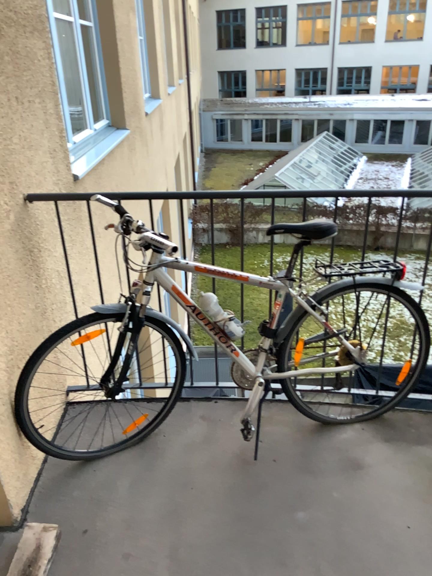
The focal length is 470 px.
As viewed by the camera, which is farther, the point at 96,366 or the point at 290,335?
the point at 96,366

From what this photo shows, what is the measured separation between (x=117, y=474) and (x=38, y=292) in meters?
0.83

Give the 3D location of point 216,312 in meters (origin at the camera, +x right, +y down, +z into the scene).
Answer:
(0.00, 0.13, 1.92)

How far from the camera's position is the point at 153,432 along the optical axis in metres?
2.10

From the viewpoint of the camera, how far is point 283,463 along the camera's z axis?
1929 mm

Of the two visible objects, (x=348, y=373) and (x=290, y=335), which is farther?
(x=348, y=373)

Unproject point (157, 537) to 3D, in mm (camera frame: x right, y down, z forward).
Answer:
(-200, 889, 1648)

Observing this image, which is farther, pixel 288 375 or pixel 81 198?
pixel 288 375

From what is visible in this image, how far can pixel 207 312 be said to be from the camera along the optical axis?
1911 mm

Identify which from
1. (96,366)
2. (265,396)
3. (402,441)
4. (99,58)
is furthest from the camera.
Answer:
(99,58)

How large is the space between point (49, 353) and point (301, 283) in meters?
1.13

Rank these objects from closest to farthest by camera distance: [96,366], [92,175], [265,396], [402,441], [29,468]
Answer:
[29,468] < [402,441] < [265,396] < [96,366] < [92,175]

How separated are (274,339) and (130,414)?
0.78m

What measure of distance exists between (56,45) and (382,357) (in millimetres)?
2741

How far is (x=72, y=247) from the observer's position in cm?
269

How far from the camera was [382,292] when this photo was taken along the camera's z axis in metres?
2.02

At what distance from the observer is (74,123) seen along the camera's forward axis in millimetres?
3396

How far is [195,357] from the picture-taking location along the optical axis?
2406mm

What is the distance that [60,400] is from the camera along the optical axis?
216 centimetres

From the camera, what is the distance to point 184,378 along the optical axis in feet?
7.56

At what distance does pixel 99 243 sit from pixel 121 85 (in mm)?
1725

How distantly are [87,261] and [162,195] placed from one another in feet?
3.71

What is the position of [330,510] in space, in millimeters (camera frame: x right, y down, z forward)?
(420, 832, 1724)
